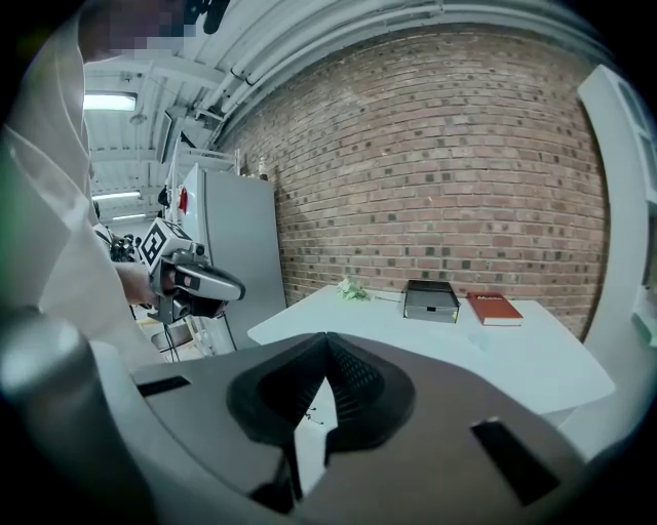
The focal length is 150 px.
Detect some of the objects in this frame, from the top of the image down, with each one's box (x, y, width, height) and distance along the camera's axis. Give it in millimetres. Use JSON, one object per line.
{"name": "grey refrigerator", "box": [179, 165, 107, 189], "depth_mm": 804}
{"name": "black box", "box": [404, 280, 56, 43], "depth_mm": 532}

